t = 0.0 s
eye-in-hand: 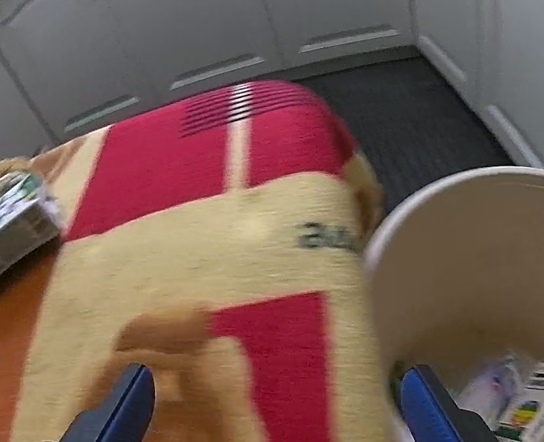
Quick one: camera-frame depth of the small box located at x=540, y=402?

32.8 cm

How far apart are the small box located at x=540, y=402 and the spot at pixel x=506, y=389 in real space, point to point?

4.3 cm

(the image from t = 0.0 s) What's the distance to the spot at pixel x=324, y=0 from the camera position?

117.8 cm

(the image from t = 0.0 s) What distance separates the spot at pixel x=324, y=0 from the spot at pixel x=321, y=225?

121.4 cm

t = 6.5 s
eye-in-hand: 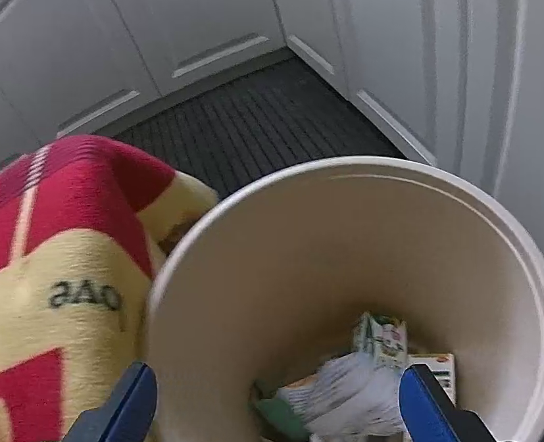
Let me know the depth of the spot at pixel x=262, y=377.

39.7 cm

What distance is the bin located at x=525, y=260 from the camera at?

22.2 cm

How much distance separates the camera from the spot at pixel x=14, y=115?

116.1 cm

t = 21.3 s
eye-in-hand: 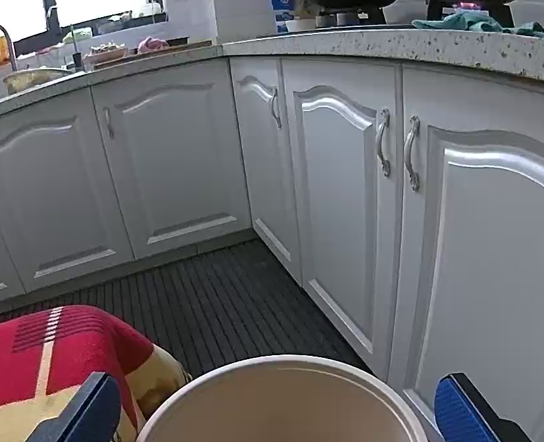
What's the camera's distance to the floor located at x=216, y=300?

128.5 cm

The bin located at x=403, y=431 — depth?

31.8 cm

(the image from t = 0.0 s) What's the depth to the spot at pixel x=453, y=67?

103.6 cm

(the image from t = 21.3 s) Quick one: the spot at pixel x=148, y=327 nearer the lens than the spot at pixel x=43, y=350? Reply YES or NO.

NO

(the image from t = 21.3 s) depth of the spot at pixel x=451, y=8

70.3 cm

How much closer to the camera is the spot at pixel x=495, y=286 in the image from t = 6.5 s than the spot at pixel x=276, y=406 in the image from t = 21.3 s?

16.1 cm

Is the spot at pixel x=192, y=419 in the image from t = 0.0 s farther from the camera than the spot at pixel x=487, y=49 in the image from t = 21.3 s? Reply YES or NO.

NO

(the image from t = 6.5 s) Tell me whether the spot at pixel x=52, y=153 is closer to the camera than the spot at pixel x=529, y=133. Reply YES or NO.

YES

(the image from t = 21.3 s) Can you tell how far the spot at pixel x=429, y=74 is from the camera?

48.2 cm

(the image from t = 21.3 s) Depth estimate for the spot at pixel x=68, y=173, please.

126.4 cm

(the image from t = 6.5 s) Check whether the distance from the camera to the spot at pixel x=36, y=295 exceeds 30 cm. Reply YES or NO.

NO

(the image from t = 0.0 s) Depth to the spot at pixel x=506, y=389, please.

36.1 cm

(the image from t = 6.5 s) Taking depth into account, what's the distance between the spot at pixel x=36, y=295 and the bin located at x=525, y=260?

30.1 cm

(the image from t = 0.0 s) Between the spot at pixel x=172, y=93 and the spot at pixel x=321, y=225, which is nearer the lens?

the spot at pixel x=321, y=225

